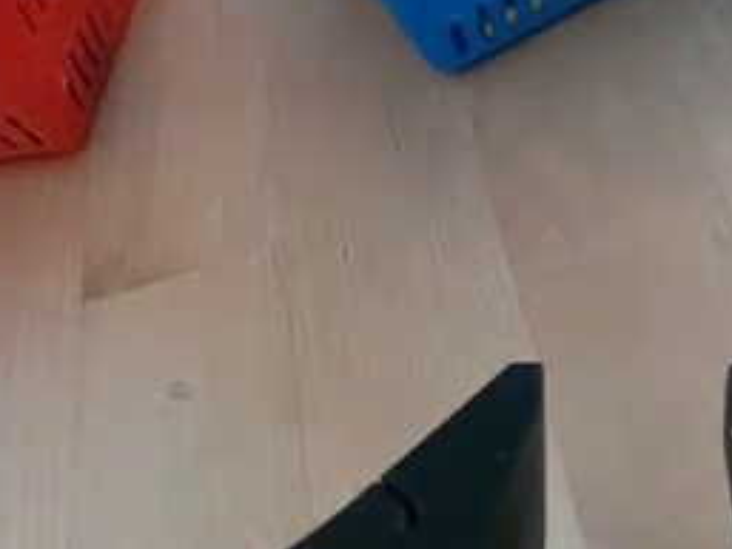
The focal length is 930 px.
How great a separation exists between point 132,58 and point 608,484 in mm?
177

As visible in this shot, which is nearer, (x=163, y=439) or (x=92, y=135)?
(x=163, y=439)

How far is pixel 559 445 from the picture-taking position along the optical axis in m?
0.167

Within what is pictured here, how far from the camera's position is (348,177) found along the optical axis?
21.9 centimetres

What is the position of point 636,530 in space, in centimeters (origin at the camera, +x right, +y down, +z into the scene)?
(4.6, 4.4, 15.4)

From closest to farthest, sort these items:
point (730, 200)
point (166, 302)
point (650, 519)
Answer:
point (650, 519)
point (730, 200)
point (166, 302)

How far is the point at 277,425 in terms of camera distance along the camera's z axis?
0.622 ft

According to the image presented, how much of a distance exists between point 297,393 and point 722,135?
10.4cm

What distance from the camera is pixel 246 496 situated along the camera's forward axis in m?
0.184

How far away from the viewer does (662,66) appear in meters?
0.206

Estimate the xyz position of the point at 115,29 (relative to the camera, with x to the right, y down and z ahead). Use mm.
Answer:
(-66, -66, 267)

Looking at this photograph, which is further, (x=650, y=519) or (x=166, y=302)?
(x=166, y=302)

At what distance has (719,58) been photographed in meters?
0.202

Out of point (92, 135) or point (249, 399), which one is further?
point (92, 135)

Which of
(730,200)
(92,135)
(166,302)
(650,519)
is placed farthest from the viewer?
(92,135)

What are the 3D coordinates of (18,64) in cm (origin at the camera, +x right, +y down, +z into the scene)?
(-7.5, -4.7, 22.4)

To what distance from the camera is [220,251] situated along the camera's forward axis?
0.718 feet

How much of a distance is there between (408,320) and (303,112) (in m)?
0.069

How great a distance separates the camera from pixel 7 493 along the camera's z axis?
20.3cm

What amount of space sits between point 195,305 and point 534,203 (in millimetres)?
77

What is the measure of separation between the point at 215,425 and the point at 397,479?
0.124m

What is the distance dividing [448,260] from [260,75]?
82 millimetres

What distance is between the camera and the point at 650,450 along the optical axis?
6.31 inches
